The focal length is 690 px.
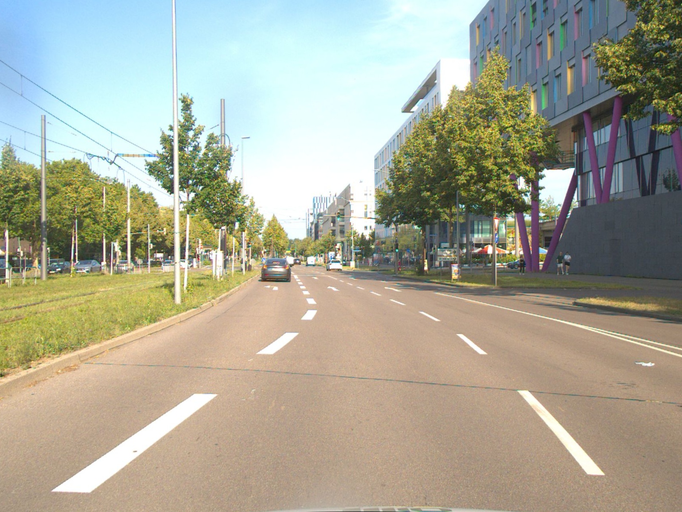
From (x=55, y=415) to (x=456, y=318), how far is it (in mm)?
11627

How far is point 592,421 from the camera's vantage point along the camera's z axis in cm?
626

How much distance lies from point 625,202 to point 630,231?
1957 mm

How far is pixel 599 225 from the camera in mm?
48481

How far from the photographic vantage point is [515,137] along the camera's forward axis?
3585cm

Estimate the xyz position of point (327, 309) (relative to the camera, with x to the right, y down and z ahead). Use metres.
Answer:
(-0.36, 1.41, 18.88)

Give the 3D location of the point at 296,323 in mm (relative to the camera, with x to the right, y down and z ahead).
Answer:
(-946, 1372, 14794)

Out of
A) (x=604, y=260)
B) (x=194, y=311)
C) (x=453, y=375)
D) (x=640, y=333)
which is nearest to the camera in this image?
(x=453, y=375)

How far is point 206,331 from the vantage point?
13.0m

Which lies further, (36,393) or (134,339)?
(134,339)

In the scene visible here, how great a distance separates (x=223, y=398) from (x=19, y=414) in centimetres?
186

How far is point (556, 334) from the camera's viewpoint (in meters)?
13.2

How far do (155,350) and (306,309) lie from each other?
876cm

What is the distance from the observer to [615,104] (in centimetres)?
4664

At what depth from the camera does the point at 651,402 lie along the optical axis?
692 cm

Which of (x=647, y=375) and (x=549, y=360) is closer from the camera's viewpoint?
(x=647, y=375)

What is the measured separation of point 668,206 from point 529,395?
3735 cm

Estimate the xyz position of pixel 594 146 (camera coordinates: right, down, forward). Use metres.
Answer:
(18.85, -7.74, 50.64)

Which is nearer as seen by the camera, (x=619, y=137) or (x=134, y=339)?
(x=134, y=339)

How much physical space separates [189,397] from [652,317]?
14535 mm

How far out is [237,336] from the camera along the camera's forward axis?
40.7ft

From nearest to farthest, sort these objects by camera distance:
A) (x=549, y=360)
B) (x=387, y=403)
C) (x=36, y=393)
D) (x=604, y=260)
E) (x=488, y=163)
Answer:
(x=387, y=403) → (x=36, y=393) → (x=549, y=360) → (x=488, y=163) → (x=604, y=260)

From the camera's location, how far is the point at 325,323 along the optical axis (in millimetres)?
14831
